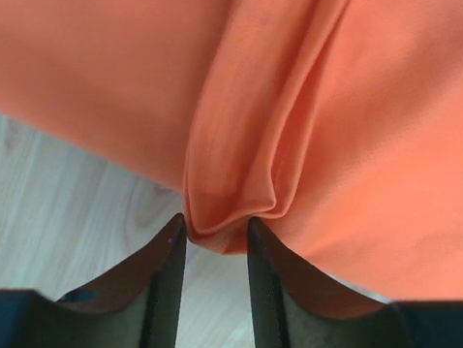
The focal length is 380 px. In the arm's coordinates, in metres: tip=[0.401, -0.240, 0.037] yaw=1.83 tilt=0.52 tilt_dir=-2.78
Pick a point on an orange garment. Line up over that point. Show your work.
Orange garment: at (323, 88)
Where the gripper would land: (215, 226)
Error right in the picture ≈ 0.038 m
Error up in the picture ≈ 0.053 m
Picture right, in the arm's axes = (cos(yaw), sin(yaw)) = (cos(1.83), sin(1.83)) = (-0.256, 0.967)
Picture up, in the arm's axes = (-sin(yaw), cos(yaw)) = (-0.967, -0.256)
Move = error right × picture right + error up × picture up = 0.038 × (-0.256, 0.967) + 0.053 × (-0.967, -0.256) = (-0.061, 0.023) m
New position = tip + move = (0.401, -0.240) + (-0.061, 0.023) = (0.340, -0.217) m
Length of the move = √((-0.061)² + 0.023²) = 0.065 m
Lined up already (within 0.02 m)? 0.065 ≥ 0.02, so no
